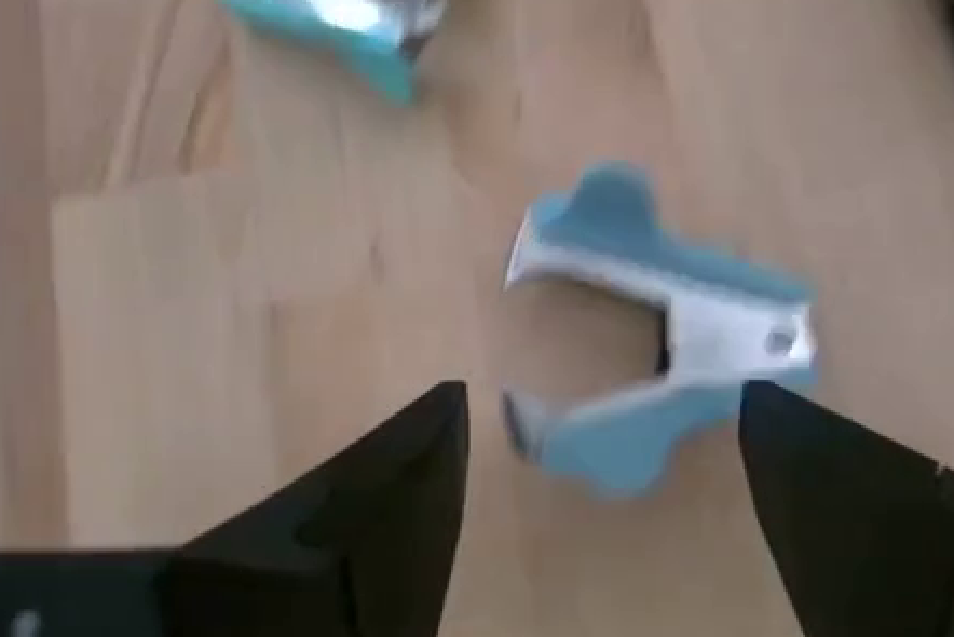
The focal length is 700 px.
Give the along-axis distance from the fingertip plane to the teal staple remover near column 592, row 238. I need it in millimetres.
About 37mm.
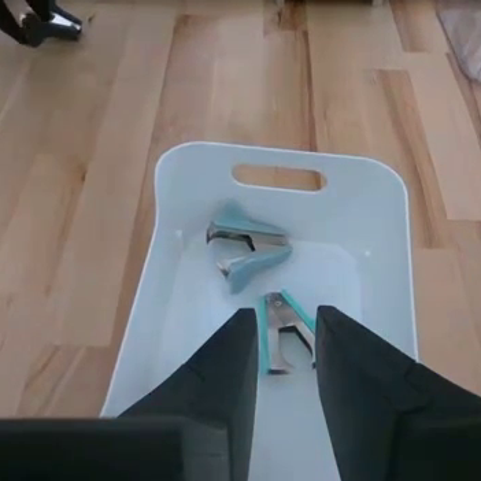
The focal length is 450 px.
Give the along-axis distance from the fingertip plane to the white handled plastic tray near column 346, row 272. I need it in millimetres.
About 178mm.
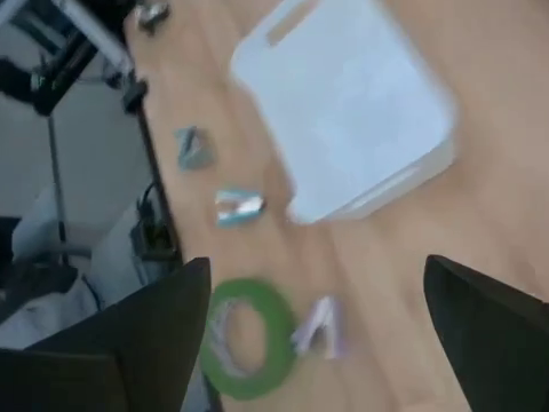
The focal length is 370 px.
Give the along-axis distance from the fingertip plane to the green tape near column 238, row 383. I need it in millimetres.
About 189mm.
